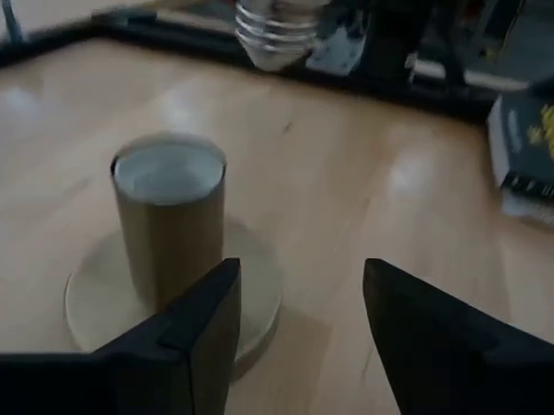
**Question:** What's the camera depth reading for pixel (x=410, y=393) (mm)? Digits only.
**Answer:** 80

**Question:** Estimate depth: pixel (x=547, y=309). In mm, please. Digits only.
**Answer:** 210

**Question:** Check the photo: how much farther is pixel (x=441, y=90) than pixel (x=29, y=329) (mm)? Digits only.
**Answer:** 237

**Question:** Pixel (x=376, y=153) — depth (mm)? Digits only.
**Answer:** 327

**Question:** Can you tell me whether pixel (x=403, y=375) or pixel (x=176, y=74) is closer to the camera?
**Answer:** pixel (x=403, y=375)

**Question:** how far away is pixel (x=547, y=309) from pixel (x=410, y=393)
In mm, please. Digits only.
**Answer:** 179

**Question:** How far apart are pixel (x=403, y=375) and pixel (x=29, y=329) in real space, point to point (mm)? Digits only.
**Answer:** 166

